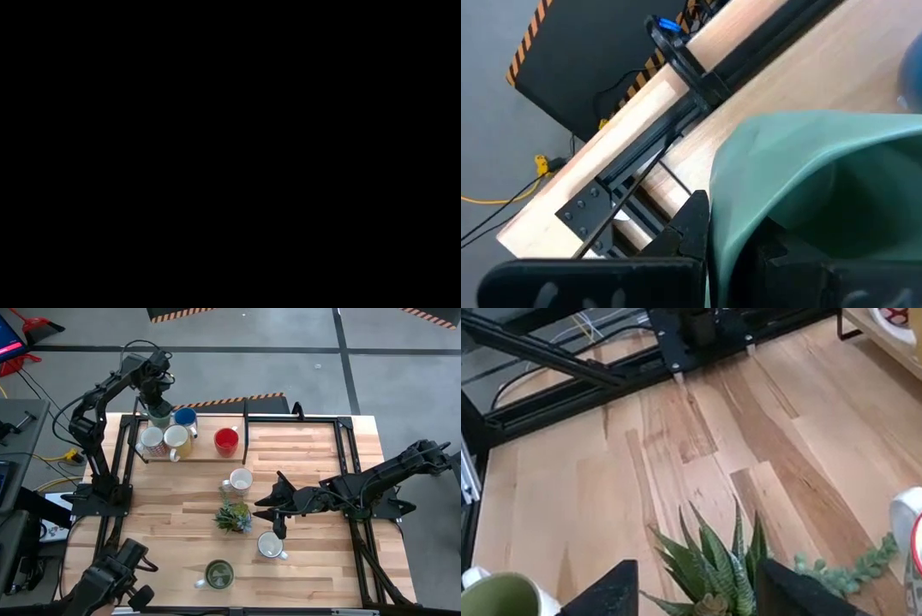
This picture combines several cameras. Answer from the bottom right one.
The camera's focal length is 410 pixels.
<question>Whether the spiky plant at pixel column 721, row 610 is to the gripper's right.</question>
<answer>Yes</answer>
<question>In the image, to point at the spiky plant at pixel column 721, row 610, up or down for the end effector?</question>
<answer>Down</answer>
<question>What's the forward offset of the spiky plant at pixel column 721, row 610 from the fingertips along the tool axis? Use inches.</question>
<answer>4.2 inches</answer>
